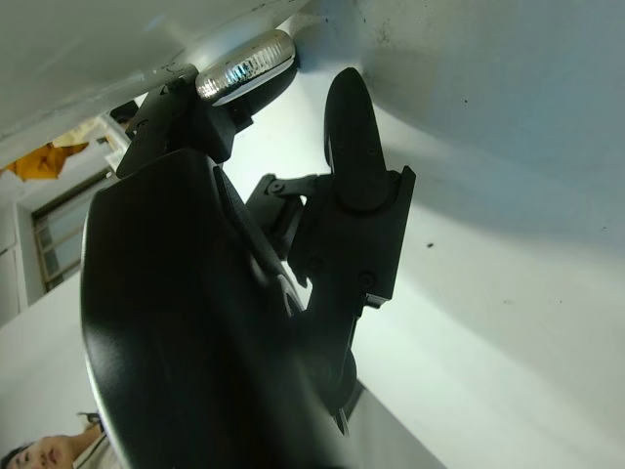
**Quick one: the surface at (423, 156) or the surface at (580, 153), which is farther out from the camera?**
the surface at (423, 156)

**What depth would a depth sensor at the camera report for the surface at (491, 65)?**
About 7.7 cm from the camera.

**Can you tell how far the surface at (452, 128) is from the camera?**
9.4 cm or so.

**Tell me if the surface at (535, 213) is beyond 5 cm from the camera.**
yes

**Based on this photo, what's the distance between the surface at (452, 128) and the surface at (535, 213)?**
It's about 3.8 cm.

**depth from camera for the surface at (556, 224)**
The surface at (556, 224) sits about 9.0 cm away.

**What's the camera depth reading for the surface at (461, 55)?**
Roughly 8.0 cm from the viewpoint.

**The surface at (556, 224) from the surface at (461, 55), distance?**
About 6.0 cm.

